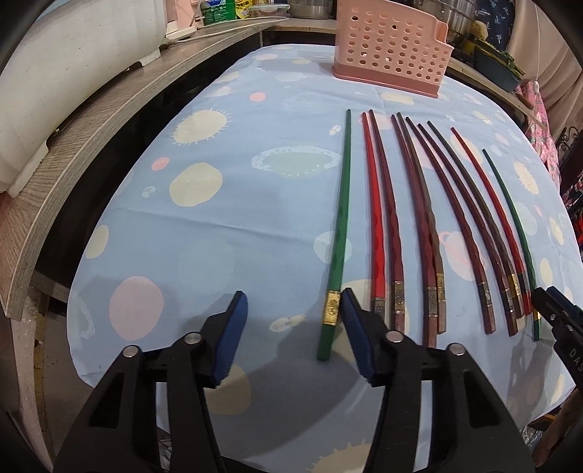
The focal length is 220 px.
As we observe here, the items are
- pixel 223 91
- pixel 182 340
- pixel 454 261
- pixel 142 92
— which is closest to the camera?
pixel 182 340

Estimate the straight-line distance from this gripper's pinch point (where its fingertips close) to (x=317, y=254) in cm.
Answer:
2.9

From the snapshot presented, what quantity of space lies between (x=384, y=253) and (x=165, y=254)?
0.485 ft

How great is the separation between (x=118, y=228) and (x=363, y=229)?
0.646ft

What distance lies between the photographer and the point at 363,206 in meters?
0.155

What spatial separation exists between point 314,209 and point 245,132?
112mm

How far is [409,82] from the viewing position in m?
0.253

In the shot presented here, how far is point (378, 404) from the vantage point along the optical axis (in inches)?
3.64

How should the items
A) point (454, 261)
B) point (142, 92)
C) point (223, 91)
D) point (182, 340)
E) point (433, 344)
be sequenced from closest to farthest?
point (182, 340) → point (433, 344) → point (454, 261) → point (142, 92) → point (223, 91)

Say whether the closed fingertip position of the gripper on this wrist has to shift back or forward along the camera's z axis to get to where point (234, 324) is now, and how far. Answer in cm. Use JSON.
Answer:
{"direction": "back", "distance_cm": 3.8}

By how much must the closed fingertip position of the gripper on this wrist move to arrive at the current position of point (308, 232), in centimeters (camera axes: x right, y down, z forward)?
(1.1, -3.7, 1.5)

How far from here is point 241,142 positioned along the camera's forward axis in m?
0.191

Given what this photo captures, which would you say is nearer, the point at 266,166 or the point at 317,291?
the point at 317,291

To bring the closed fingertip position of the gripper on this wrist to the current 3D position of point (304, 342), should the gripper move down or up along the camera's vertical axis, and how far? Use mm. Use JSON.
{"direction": "down", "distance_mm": 24}

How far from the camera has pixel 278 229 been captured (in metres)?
0.147

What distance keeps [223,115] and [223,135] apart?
0.042m

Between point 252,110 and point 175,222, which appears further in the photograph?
point 252,110

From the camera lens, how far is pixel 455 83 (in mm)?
337

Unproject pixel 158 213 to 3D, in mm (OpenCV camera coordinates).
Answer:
(-106, -18, 155)

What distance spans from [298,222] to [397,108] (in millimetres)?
214

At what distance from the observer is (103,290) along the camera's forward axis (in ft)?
0.402

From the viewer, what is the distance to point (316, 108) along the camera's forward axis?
219 millimetres

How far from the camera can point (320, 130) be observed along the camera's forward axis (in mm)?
198

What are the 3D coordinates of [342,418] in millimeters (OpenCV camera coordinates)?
(27, 100, 89)

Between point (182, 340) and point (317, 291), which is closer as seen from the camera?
point (182, 340)

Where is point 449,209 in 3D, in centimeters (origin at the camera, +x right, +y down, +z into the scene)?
(13.2, -2.3, 15.5)

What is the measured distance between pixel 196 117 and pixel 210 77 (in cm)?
24.3
